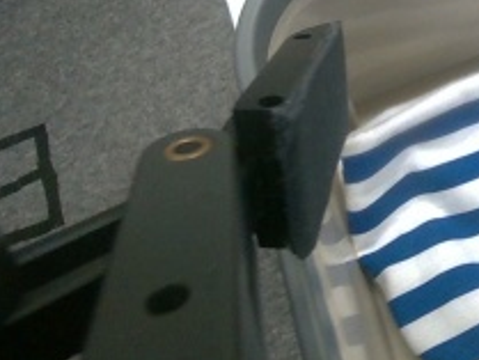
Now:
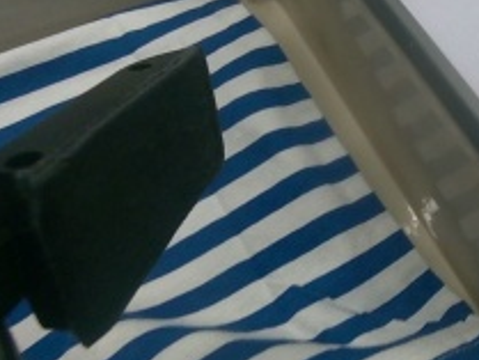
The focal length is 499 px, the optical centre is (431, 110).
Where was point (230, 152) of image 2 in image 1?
out of view
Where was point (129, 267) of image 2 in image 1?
on the gripper
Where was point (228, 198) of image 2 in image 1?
out of view
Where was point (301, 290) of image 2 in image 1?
out of view
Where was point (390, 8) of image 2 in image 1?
out of view
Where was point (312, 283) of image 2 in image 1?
out of view
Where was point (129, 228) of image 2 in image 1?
on the gripper
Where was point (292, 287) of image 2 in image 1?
out of view
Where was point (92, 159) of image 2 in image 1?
on the gripper
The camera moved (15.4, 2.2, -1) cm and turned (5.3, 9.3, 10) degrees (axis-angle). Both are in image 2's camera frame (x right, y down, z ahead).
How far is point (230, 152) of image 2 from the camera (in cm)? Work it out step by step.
Same point in image 1: out of view, so can't triangulate
Depth by eye ≈ 18.5 cm
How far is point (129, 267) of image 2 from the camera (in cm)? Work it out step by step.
Same point in image 1: it moves with the camera, so can't triangulate
Depth by eye ≈ 6.7 cm
